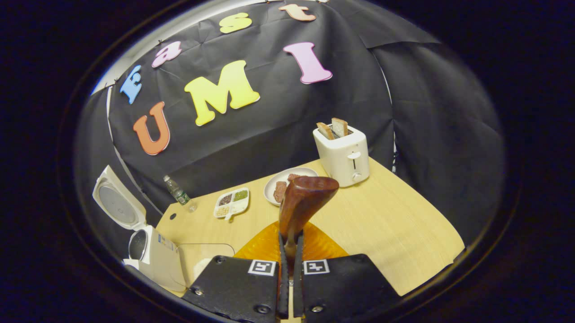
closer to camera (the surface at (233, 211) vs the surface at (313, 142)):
The surface at (233, 211).
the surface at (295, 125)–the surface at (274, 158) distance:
8 inches.
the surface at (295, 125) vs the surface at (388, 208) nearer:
The surface at (388, 208).
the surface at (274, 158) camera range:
29 inches.
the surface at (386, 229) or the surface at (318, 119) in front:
The surface at (386, 229).
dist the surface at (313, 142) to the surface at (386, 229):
23 inches.
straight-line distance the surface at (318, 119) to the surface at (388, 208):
22 inches.
